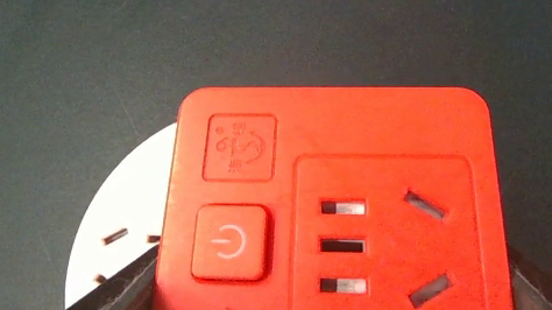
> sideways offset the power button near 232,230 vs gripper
Left by 17 mm
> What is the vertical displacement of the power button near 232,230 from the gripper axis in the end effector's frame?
Up by 20 mm
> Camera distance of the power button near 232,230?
About 76 mm
